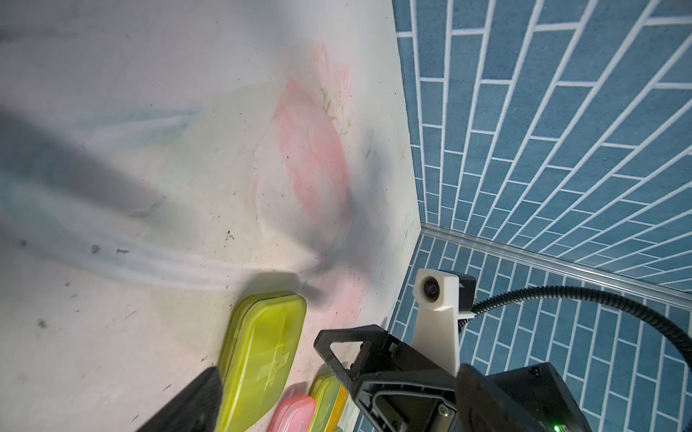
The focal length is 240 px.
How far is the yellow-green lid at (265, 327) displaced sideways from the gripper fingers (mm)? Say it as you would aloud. Left: fifty-five millimetres.
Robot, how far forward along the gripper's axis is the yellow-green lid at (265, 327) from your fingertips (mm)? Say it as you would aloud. Seventy-one millimetres.
